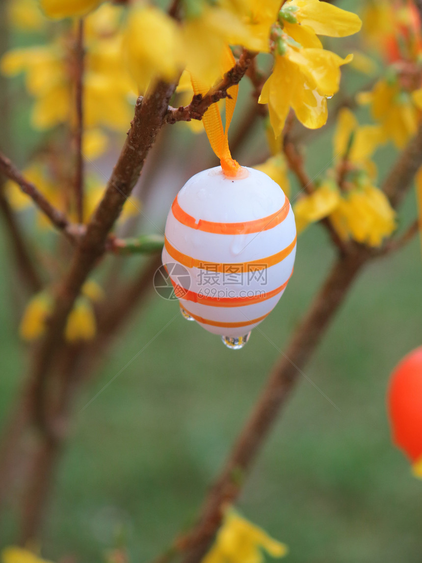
The orange ribbon at (217, 120): less than 0.16 m from camera?
A) No
B) Yes
A
Is the camera closer to the yellow forsythia flower at (152, 45) than to the thin branch at (98, 236)?
A) No
B) Yes
B
What's the distance from my viewpoint to point (142, 145)?
A) 0.673 m
B) 0.306 m
B
Check whether the distance from the camera to the white egg with orange stripe at (230, 250) exceeds 0.5 m.
A) Yes
B) No
B
